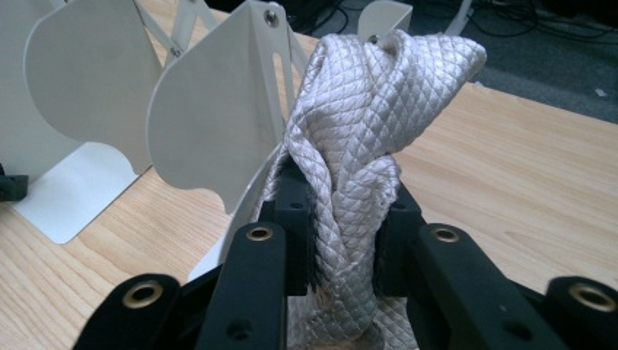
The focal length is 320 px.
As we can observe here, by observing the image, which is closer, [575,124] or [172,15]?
[575,124]

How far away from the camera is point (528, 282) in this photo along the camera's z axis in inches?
9.15

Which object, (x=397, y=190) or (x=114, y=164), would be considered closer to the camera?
(x=397, y=190)

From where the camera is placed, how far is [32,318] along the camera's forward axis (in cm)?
23.1

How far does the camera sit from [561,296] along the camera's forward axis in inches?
2.21

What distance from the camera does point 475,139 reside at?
0.313 m

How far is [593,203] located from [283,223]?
1.031 feet

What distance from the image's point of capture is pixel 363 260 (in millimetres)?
82

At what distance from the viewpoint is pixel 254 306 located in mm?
51

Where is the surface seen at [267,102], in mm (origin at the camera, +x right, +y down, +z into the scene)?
(-27, -48, 213)

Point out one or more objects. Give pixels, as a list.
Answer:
- bunched white rope (365, 131)

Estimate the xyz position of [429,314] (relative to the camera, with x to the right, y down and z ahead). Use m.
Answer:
(0.026, 0.030, 0.067)

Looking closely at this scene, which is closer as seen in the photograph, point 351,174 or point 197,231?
point 351,174

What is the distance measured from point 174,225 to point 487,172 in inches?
11.16

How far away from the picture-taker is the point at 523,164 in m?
0.293

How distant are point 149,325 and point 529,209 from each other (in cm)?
30.3

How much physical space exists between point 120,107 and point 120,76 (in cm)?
2.4

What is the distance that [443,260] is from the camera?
0.063 m
